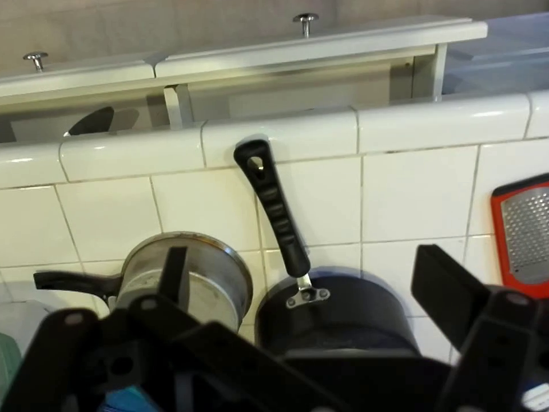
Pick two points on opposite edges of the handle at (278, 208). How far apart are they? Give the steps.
Physical size ≈ 15.3 cm
Opposite edges: (247, 141), (307, 272)
Size in the image = sqrt((307 - 247)^2 + (272 - 141)^2) = 144 px
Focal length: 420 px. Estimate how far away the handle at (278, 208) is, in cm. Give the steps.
Distance = focal length * physical size / size in the image = 420 * 15.3 / 144 = 44.6 cm
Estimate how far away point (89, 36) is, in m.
1.330
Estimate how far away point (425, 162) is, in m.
0.424
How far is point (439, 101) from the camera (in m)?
0.411
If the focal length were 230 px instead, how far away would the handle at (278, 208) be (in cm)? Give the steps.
Distance = focal length * physical size / size in the image = 230 * 15.3 / 144 = 24.4 cm
